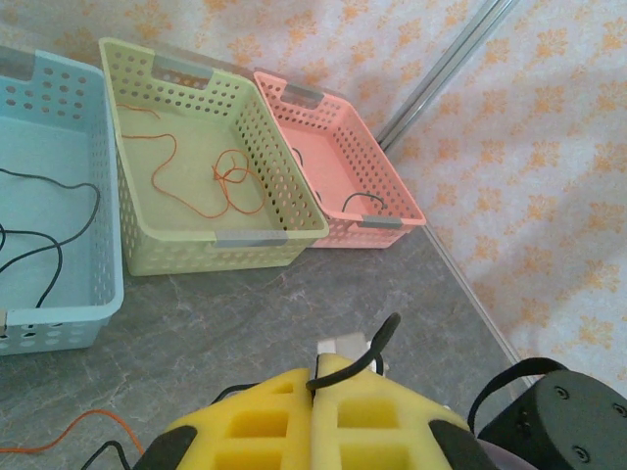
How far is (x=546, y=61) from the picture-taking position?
659 mm

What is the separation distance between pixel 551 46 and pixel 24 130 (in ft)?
2.58

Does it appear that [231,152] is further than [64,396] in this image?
Yes

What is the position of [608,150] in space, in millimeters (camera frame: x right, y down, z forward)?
(469, -134, 597)

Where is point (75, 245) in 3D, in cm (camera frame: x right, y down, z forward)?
(-21.8, 0.9, 35.8)

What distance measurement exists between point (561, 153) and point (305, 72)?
0.46 m

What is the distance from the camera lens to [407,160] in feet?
2.91

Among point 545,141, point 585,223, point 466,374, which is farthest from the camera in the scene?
point 545,141

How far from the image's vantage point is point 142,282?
375 millimetres

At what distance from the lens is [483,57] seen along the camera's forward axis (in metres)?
0.74

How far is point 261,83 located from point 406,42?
30.1cm

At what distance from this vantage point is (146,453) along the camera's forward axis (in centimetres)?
5.8

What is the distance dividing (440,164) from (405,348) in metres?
0.46

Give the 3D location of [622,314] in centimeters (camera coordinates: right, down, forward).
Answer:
(48.5, 12.2, 59.0)

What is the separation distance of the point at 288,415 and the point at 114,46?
50.7 cm

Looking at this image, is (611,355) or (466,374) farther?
(611,355)

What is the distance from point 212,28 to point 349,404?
587mm

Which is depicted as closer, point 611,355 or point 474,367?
point 474,367

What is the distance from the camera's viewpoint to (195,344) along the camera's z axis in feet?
1.20

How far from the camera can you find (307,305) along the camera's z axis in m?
0.47

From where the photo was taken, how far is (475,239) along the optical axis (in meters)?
0.77

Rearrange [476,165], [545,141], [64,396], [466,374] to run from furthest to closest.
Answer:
[476,165], [545,141], [466,374], [64,396]

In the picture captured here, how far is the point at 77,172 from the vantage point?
0.41 m
